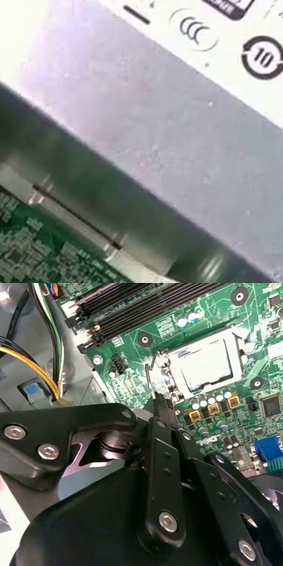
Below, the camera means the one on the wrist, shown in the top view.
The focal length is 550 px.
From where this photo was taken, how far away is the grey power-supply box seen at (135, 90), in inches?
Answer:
Roughly 3.4 inches.
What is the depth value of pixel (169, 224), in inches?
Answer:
Roughly 3.9 inches.
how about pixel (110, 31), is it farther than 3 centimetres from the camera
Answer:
Yes.
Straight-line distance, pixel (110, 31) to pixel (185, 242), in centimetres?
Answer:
Roughly 4.2 centimetres.
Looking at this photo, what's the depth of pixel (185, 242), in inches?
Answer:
Roughly 4.1 inches.
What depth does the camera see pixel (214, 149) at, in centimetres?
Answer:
Roughly 8.6 centimetres.
